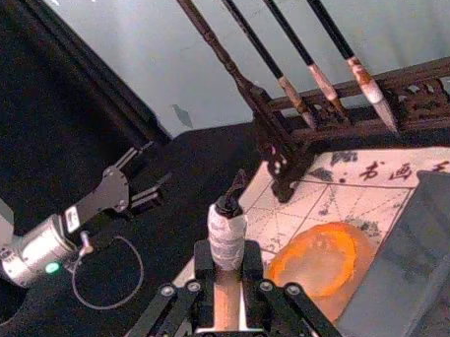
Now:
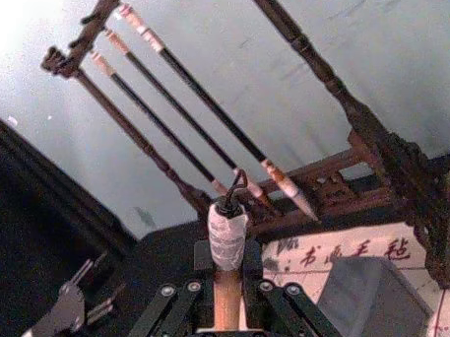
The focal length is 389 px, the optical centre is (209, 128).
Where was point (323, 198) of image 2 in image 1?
[408, 109]
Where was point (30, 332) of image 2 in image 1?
[74, 207]
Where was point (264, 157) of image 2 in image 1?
[351, 53]
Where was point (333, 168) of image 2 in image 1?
[434, 74]
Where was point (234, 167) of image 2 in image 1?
[311, 62]
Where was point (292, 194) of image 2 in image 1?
[376, 101]
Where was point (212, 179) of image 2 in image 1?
[279, 76]
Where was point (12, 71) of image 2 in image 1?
out of view
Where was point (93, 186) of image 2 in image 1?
[132, 79]
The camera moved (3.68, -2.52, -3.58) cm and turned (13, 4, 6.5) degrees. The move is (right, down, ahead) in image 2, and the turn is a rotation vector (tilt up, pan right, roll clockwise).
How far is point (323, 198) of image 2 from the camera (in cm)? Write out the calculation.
In image 1: (408, 109)
Lens distortion: small
With the camera's turn undone = (408, 109) rotated by (-13, -4, -6.5) degrees = (378, 176)
Parallax in x = 378 − 323 = 55 px
Pixels from centre = 378 − 209 = 169 px
Depth = (focal length × move right − pixels from centre × move ahead) / parallax = (389 × 3.68 − 169 × (-3.58)) / 55 = (1431.52 − (-605.02)) / 55 = 2036.54 / 55 = 37.0 cm
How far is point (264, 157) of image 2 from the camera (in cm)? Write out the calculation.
In image 1: (351, 53)
Lens distortion: small
With the camera's turn undone = (351, 53) rotated by (-13, -4, -6.5) degrees = (314, 129)
Parallax in x = 314 − 264 = 50 px
Pixels from centre = 314 − 209 = 105 px
Depth = (focal length × move right − pixels from centre × move ahead) / parallax = (389 × 3.68 − 105 × (-3.58)) / 50 = (1431.52 − (-375.9)) / 50 = 1807.42 / 50 = 36.1 cm
